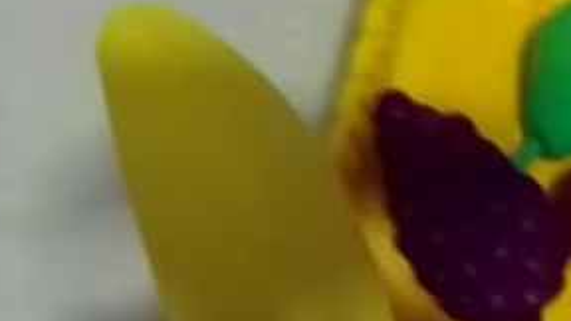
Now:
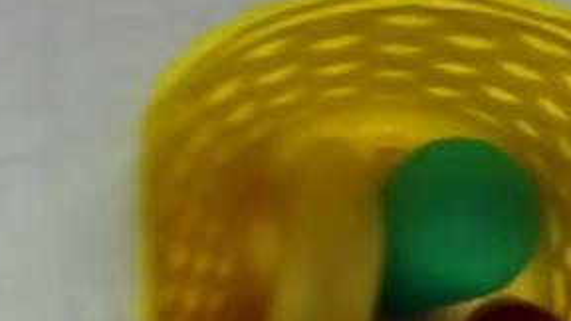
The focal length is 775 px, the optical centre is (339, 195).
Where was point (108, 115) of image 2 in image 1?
out of view
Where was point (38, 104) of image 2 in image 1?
out of view
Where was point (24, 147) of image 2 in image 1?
out of view
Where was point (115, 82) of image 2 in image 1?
out of view
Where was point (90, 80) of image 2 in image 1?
out of view
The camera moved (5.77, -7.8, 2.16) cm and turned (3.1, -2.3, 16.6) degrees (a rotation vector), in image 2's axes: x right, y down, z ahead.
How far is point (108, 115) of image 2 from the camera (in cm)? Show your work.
Match in image 1: out of view, so can't triangulate
Estimated depth ≈ 33.4 cm
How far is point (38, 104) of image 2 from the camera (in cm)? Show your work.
Match in image 1: out of view, so can't triangulate
Estimated depth ≈ 33.4 cm
